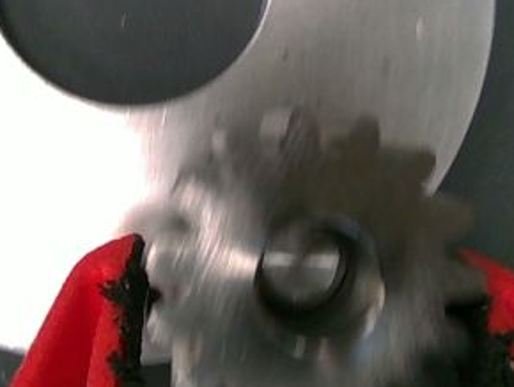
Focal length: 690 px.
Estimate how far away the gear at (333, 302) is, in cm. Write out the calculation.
Physical size ~ 3.7 cm
Opposite edges: (184, 172), (423, 381)
Apparent size = sqrt((423 - 184)**2 + (381 - 172)**2) = 317 px
Distance = focal length * physical size / apparent size = 690 * 3.7 / 317 = 8.1 cm
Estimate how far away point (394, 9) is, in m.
0.12
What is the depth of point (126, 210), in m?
0.12
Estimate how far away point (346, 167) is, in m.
0.09
